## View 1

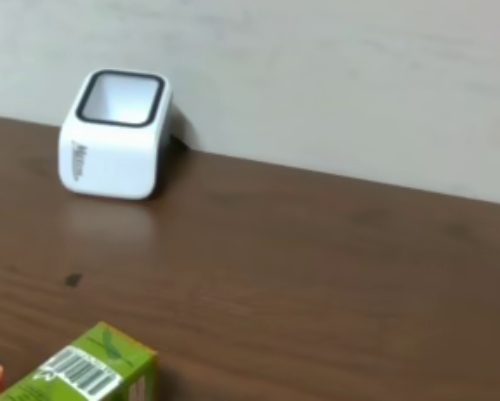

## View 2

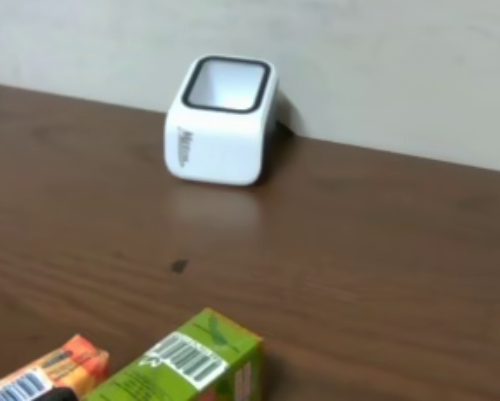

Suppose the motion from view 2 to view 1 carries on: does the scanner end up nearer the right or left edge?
Left

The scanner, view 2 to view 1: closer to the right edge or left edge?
Left edge

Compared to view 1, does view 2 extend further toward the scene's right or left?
Left

